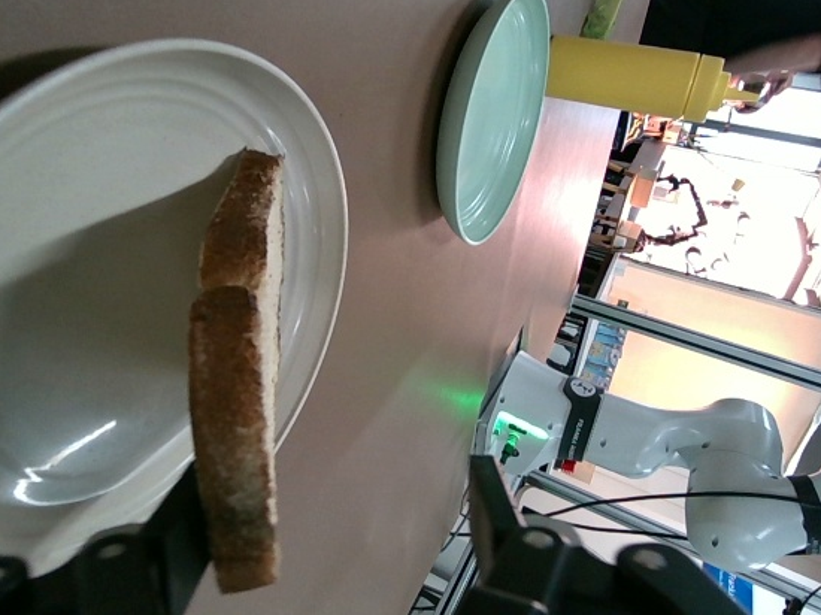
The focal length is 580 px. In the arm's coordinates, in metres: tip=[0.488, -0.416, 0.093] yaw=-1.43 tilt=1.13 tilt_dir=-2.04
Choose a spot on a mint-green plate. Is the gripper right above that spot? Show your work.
Mint-green plate: at (496, 85)
Spot straight below the gripper: (127, 368)
Error right in the image ≈ 0.377 m
Error up in the image ≈ -0.019 m (as if seen from straight overhead; perspective puts the point's pixel above the landing spot)
Image right, in the arm's axes = (cos(yaw), sin(yaw)) = (cos(-1.43), sin(-1.43)) = (0.140, -0.990)
Image up, in the arm's axes = (-sin(yaw), cos(yaw)) = (0.990, 0.140)
Move = error right · image right + error up · image up = 0.377 · (0.140, -0.990) + (-0.019) · (0.990, 0.140) = (0.034, -0.376) m
Target = tip + move = (0.488, -0.416) + (0.034, -0.376) = (0.522, -0.792) m
Distance to move = √(0.034² + (-0.376)²) = 0.378 m
Lined up (within 0.02 m)? 0.378 ≥ 0.02, so no
